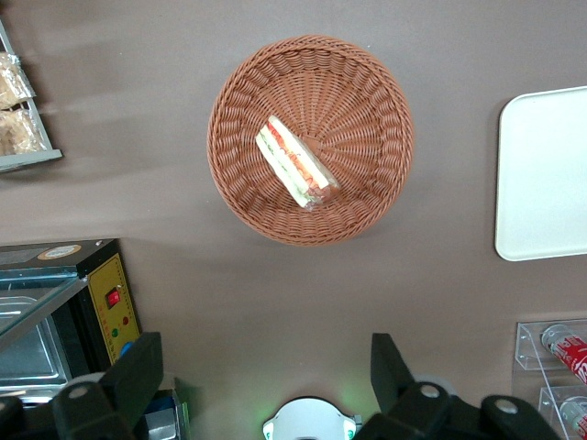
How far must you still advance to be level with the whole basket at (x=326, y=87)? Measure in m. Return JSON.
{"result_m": 0.393}
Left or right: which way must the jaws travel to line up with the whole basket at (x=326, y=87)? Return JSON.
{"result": "right"}
